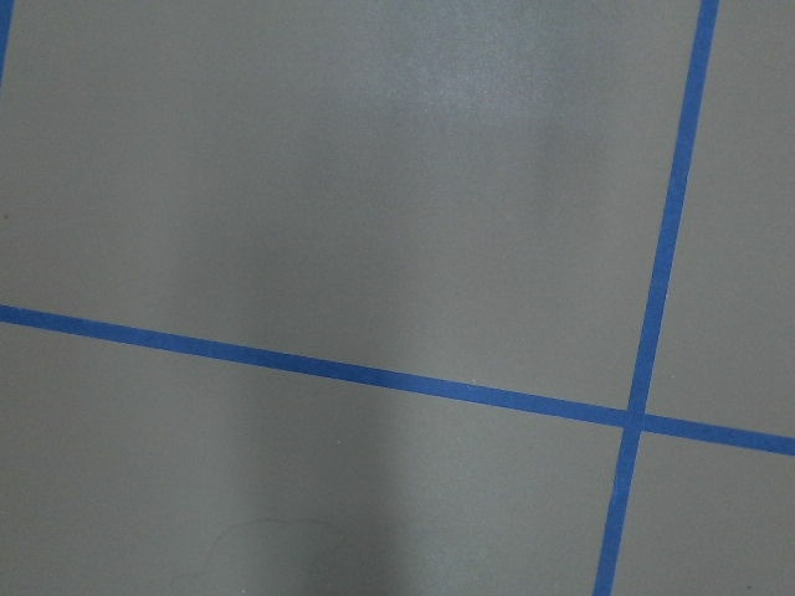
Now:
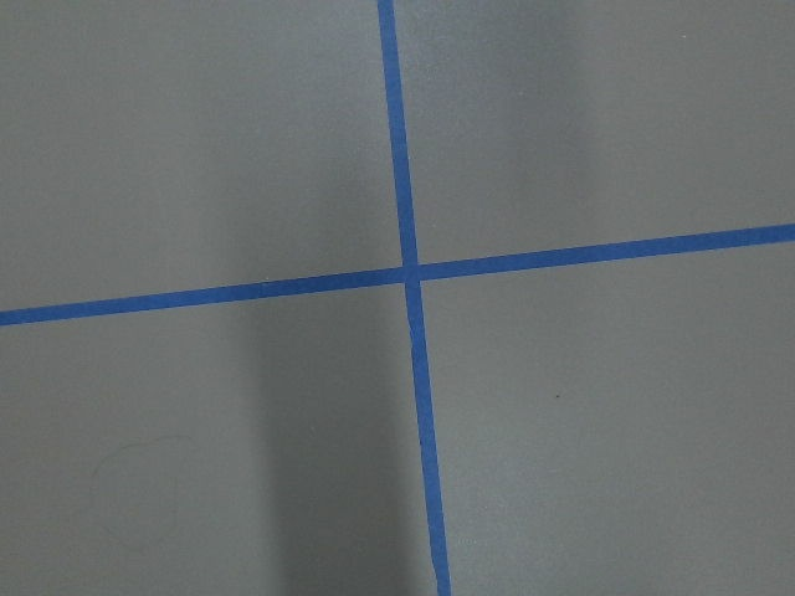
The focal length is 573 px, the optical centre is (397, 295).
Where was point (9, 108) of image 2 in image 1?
[215, 96]
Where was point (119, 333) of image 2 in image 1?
[284, 394]
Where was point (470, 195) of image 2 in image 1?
[721, 355]
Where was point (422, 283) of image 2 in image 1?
[643, 434]
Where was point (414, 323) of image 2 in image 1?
[621, 474]
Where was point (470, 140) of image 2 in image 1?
[738, 296]
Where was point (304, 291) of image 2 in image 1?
[511, 406]
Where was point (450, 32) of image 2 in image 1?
[751, 172]
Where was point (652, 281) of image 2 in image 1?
out of view
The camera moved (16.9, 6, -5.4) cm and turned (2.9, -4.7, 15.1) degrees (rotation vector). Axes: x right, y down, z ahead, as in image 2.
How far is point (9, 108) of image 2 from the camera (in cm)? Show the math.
In image 1: (215, 96)
Lens distortion: small
Corrected for the turn = (215, 96) rotated by (-2.9, 4.7, -15.1) degrees = (228, 178)
Shift in x = 228 − 9 = 219 px
Pixels from centre = 228 − 397 = -169 px
Depth = (focal length × move right − pixels from centre × move ahead) ÷ shift = (573 × 16.9 − (-169) × (-5.4)) ÷ 219 = (9683.7 − 912.6) ÷ 219 = 8771.1 ÷ 219 = 40.1 cm
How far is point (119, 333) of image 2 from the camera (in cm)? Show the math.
In image 1: (284, 394)
Lens distortion: small
Corrected for the turn = (284, 394) rotated by (-2.9, 4.7, -15.1) degrees = (364, 443)
Shift in x = 364 − 119 = 245 px
Pixels from centre = 364 − 397 = -33 px
Depth = (focal length × move right − pixels from centre × move ahead) ÷ shift = (573 × 16.9 − (-33) × (-5.4)) ÷ 245 = (9683.7 − 178.2) ÷ 245 = 9505.5 ÷ 245 = 38.8 cm
